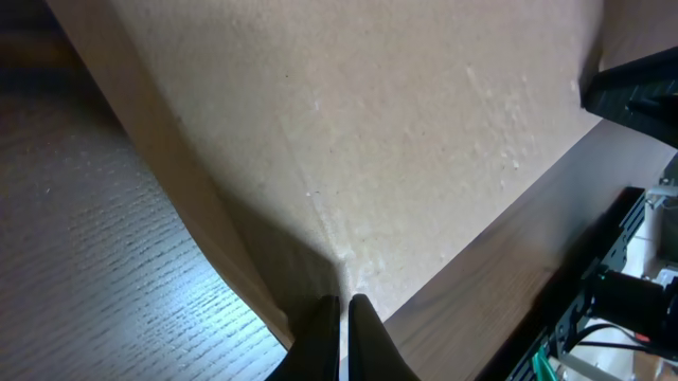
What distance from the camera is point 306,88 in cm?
8.3

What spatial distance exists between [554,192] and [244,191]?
0.405 m

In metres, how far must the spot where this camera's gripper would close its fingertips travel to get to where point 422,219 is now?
0.038

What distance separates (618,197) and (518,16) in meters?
0.524

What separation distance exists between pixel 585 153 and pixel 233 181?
470 millimetres

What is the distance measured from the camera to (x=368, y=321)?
7.5 centimetres

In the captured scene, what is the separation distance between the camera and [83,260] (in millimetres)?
147

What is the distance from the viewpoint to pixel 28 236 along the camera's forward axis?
0.445 ft

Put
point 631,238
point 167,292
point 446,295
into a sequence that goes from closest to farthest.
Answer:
point 167,292
point 446,295
point 631,238

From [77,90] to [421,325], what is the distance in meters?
0.276

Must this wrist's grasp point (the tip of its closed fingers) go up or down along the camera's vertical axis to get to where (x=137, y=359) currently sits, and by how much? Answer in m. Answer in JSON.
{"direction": "down", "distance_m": 0.049}

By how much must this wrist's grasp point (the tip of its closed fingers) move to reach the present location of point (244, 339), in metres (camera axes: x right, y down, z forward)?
(-0.055, 0.052, 0.102)

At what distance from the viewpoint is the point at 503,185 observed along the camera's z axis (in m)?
0.128

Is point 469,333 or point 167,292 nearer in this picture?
point 167,292

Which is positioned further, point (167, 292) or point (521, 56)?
point (167, 292)

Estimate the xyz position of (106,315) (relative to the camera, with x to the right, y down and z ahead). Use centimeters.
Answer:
(-10.8, 5.7, 15.6)

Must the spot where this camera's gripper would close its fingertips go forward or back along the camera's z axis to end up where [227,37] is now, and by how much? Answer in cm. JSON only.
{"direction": "back", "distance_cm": 1.7}

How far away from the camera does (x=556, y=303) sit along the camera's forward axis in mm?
408

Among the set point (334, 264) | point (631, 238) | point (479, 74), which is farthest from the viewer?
point (631, 238)

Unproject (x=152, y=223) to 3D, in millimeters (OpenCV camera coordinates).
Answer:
(-89, 15, 160)

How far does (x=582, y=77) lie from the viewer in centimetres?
16.1

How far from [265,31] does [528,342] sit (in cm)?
42.9

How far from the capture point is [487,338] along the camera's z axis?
35.7cm

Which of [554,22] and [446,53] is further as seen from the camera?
[554,22]

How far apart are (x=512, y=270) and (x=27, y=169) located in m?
0.391

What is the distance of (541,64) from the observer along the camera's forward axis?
139 mm

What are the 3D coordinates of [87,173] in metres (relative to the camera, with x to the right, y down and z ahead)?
(-0.107, -0.008, 0.143)
